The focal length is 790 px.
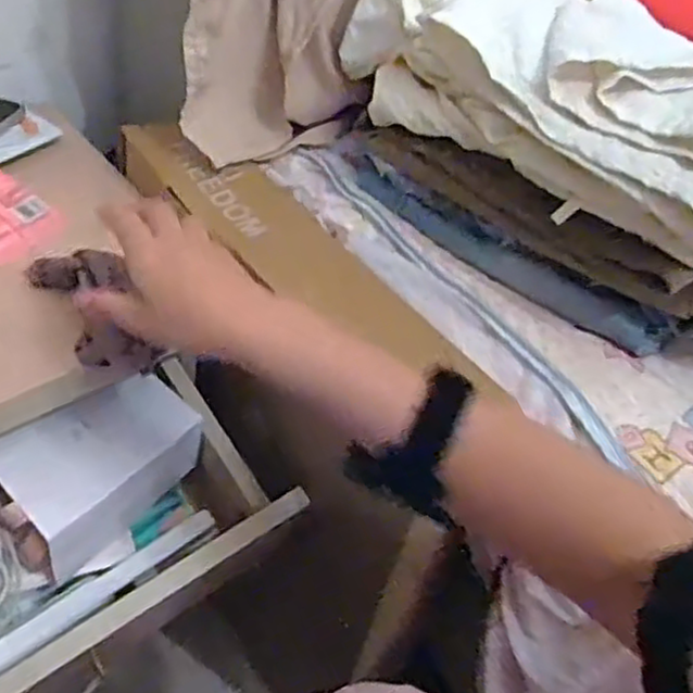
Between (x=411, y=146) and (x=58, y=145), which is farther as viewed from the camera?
(x=58, y=145)

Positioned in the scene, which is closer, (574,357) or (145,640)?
(574,357)

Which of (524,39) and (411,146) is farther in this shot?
(411,146)

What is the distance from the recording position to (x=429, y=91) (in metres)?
0.602

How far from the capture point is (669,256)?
0.544 m

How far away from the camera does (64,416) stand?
23.86 inches

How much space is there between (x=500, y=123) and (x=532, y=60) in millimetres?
49

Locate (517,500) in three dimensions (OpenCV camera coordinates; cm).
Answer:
(7.6, 6.7, 38.2)

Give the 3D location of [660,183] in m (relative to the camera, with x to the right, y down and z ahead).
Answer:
(0.194, -0.105, 0.504)

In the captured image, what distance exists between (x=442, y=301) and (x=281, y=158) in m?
0.199

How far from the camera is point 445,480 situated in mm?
396

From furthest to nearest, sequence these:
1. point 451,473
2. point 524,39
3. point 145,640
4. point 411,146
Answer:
point 145,640 → point 411,146 → point 524,39 → point 451,473

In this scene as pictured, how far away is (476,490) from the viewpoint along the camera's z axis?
1.281ft

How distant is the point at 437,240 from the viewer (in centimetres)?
66.0

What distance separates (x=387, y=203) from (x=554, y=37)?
0.192 metres

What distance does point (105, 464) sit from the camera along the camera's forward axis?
62.0 centimetres

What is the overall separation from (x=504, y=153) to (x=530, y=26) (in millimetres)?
100

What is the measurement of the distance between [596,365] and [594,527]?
0.236 meters

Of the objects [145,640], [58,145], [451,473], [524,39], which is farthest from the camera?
[145,640]

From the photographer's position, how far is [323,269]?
0.620 metres

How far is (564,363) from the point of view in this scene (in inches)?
22.76

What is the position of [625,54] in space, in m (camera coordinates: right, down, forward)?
(0.189, -0.202, 0.538)

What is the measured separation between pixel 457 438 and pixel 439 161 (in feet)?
0.993
